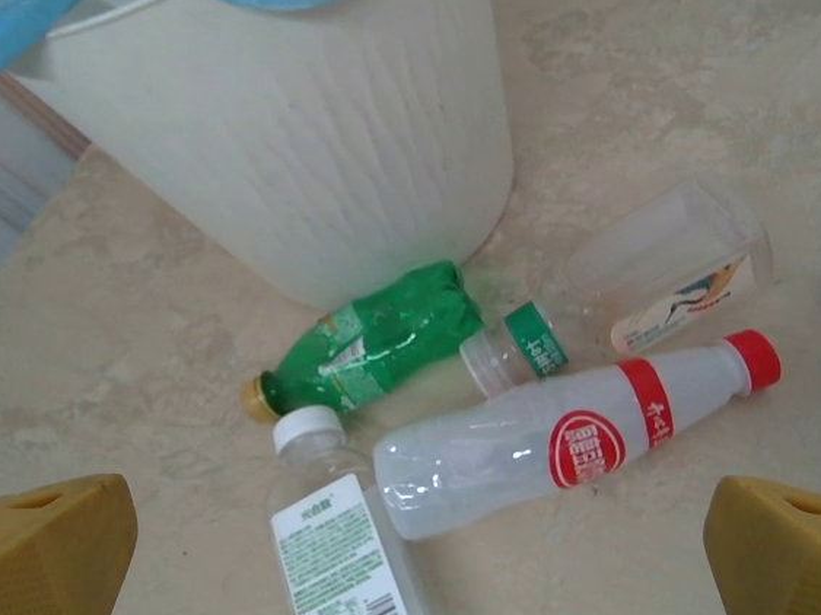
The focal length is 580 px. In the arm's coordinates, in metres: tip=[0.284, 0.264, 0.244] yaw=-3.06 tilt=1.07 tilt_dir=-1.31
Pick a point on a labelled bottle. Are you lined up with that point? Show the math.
Labelled bottle: pixel (566, 430)
Where the gripper would land if lowered vertically: (567, 609)
Error right in the image ≈ 0.014 m
Error up in the image ≈ 0.070 m
Image right, in the arm's axes = (cos(yaw), sin(yaw)) = (cos(-3.06), sin(-3.06)) = (-0.997, -0.082)
Image up, in the arm's axes = (-sin(yaw), cos(yaw)) = (0.082, -0.997)
Move = error right · image right + error up · image up = 0.014 · (-0.997, -0.082) + 0.070 · (0.082, -0.997) = (-0.008, -0.071) m
New position = tip + move = (0.284, 0.264) + (-0.008, -0.071) = (0.276, 0.193) m
Length of the move = √((-0.008)² + (-0.071)²) = 0.071 m
Lined up (within 0.02 m)? 0.071 ≥ 0.02, so no
